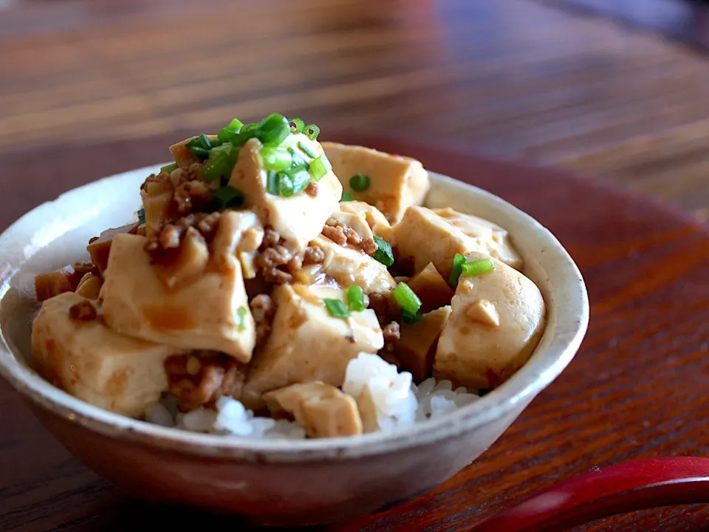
Prompt: What's the distance from my viewpoint to the diced tofu piece near (97,360)? [millimeters]
Response: About 214 millimetres

